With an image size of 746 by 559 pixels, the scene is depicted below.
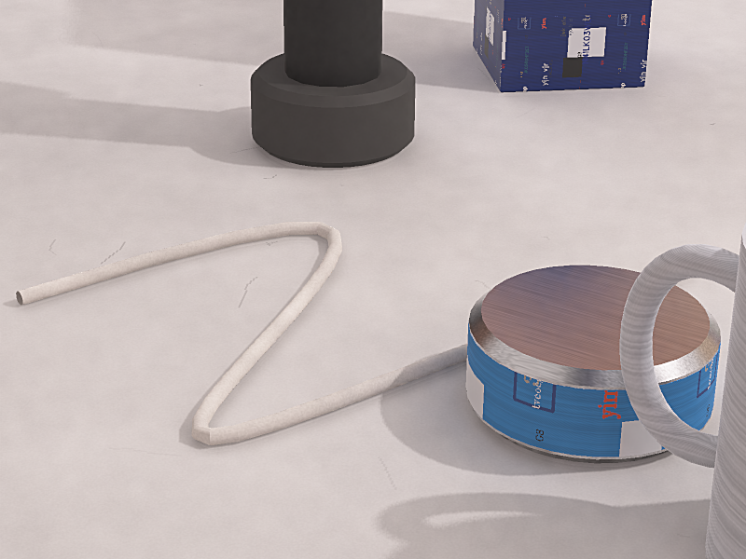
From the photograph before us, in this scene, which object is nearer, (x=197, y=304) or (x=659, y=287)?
(x=659, y=287)

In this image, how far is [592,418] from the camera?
1.749ft

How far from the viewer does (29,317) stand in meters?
0.63

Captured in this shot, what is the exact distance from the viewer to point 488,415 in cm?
55.6

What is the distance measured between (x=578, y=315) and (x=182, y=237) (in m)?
0.20

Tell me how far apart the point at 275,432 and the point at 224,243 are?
0.15m

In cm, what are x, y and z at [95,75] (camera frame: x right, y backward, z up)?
(-14.7, -88.1, 10.8)

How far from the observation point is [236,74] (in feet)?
2.90

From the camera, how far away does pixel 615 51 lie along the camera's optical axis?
33.89 inches

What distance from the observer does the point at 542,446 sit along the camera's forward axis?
54.3cm

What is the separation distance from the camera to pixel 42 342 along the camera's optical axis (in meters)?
0.62

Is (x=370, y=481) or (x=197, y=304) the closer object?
(x=370, y=481)

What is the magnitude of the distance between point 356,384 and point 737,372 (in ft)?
0.55

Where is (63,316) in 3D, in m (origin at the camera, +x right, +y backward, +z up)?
(-0.118, -0.635, -0.014)

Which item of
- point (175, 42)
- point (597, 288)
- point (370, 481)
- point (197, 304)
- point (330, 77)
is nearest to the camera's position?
point (370, 481)

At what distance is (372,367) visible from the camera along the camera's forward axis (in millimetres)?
601

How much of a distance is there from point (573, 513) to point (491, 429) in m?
0.05
